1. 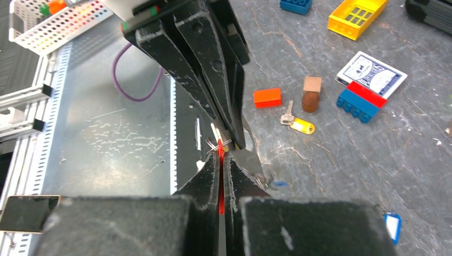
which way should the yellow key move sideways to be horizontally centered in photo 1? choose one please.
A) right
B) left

B

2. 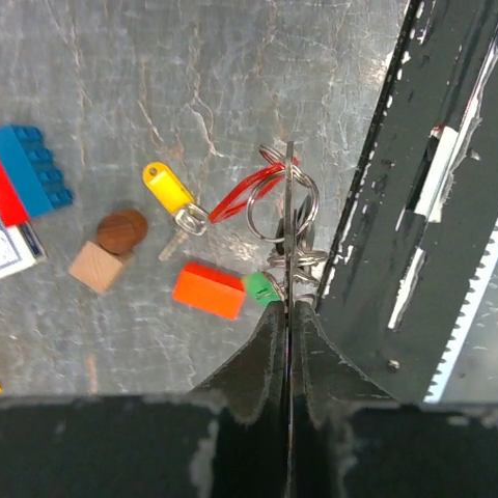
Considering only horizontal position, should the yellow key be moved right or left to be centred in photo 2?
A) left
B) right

B

